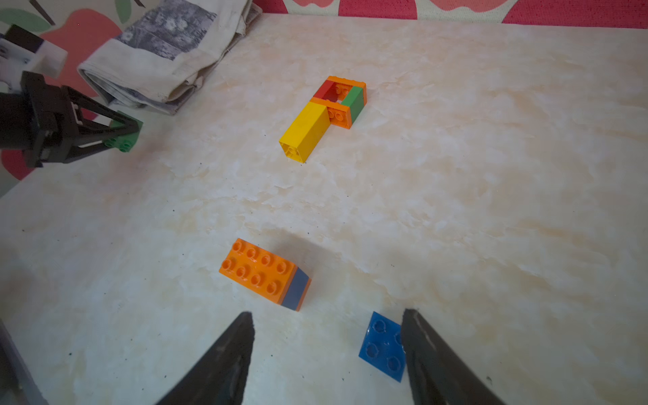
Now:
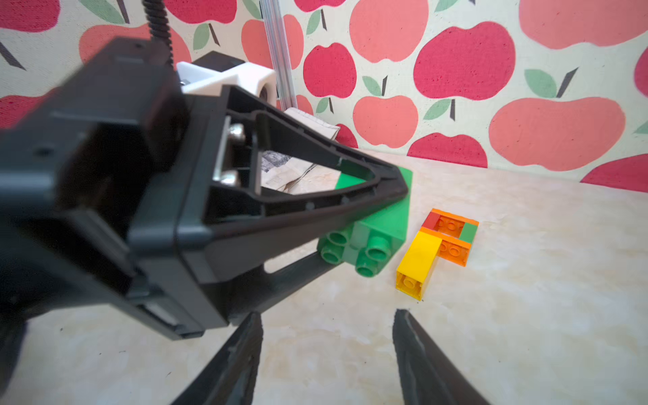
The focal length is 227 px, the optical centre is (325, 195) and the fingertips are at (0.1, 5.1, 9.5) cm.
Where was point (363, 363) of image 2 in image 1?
[250, 213]
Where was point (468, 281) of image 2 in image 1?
[348, 141]
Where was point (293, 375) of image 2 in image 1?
[199, 228]
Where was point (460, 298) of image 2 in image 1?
[335, 156]
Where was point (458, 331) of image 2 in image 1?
[326, 180]
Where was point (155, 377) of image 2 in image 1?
[101, 247]
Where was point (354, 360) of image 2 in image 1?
[244, 212]
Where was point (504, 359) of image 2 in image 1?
[352, 194]
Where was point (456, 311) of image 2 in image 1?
[329, 166]
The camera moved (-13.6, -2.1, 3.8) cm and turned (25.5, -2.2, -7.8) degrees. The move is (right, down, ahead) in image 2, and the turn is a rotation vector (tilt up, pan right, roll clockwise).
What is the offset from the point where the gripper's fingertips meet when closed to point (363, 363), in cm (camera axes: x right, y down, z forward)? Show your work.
Same point in image 1: (250, 213)
Lens distortion: small
Without the rotation = (250, 213) rotated by (-25.5, 2.2, 7.8) degrees = (241, 313)
Disparity in x = 241 − 363 = -122 px
Pixels from centre = 241 − 325 = -84 px
Depth = (focal length × move right − pixels from centre × move ahead) / disparity = (227 × (-13.6) − (-84) × 3.8) / (-122) = (-3087.2 − (-319.2)) / (-122) = -2768 / (-122) = 22.7 cm
Right of the camera ≈ 3.8 cm
Down from the camera ≈ 15.7 cm
Offset = (right, down, depth) − fingertips = (3.8, 15.7, 22.7) − (0.1, 5.1, 9.5) = (3.7, 10.6, 13.2) cm
Between the fingers? no
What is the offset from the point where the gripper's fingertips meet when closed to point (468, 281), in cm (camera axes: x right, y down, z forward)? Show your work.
Same point in image 1: (348, 141)
Lens distortion: small
Without the rotation = (348, 141) rotated by (-25.5, 2.2, 7.8) degrees = (357, 248)
Disparity in x = 357 − 468 = -111 px
Pixels from centre = 357 − 325 = 32 px
Depth = (focal length × move right − pixels from centre × move ahead) / disparity = (227 × (-13.6) − 32 × 3.8) / (-111) = (-3087.2 − 121.6) / (-111) = -3208.8 / (-111) = 28.9 cm
Right of the camera ≈ 18.3 cm
Down from the camera ≈ 10.2 cm
Offset = (right, down, depth) − fingertips = (18.3, 10.2, 28.9) − (0.1, 5.1, 9.5) = (18.2, 5.1, 19.4) cm
Between the fingers? no
